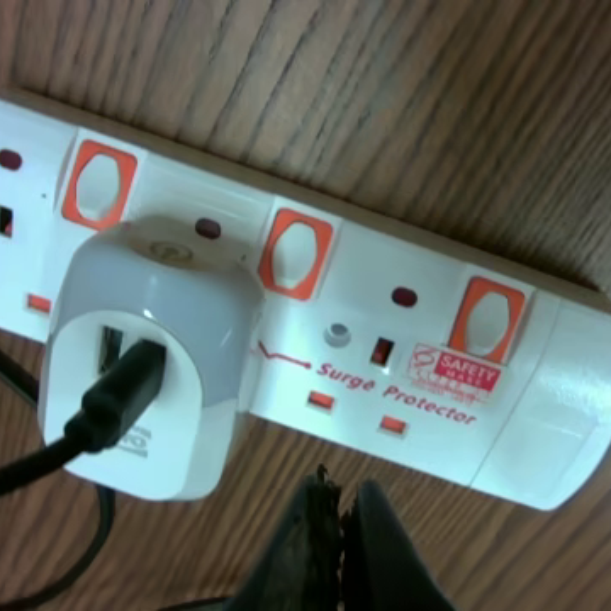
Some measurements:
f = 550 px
The physical width of the orange-framed switch near 491,306 comes out to 1.6 centimetres.
In real life, the connector near 123,392 is about 2.5 centimetres long.
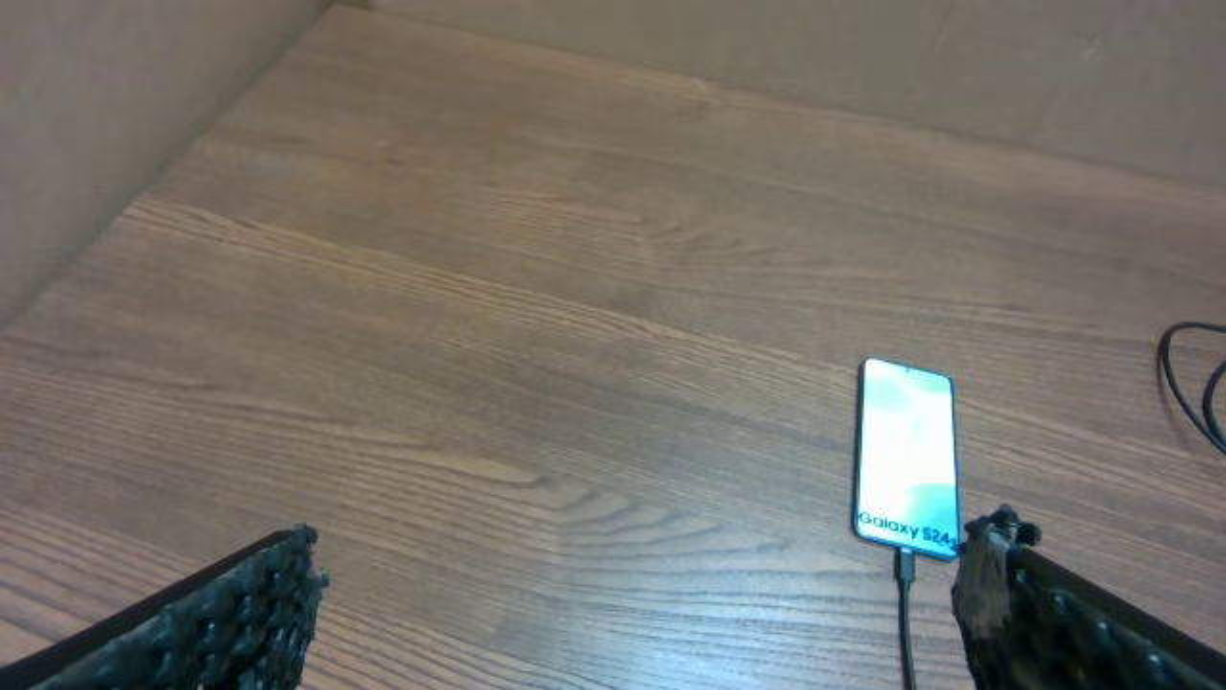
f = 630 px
The physical width of the phone near 905,516 comes out to 7.8 centimetres.
